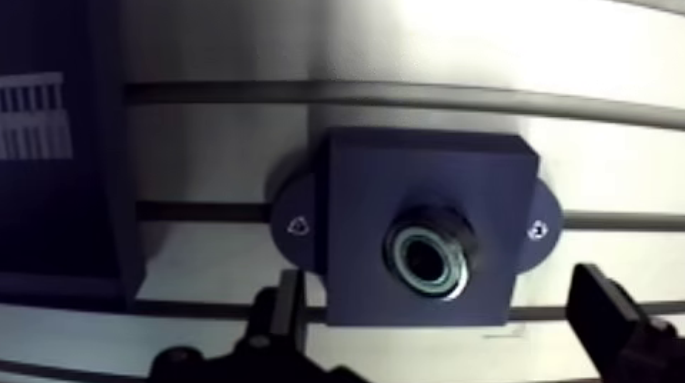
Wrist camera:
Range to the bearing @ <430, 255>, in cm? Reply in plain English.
The z-distance from the camera to the bearing @ <430, 255> is 19.4 cm.

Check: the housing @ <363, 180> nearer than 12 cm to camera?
No

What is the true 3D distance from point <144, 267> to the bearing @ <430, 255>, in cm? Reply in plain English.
Measured point to point, point <144, 267> and the bearing @ <430, 255> are 11.9 cm apart.

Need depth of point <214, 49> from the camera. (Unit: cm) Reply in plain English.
Point <214, 49> appears at a camera distance of 19.2 cm.

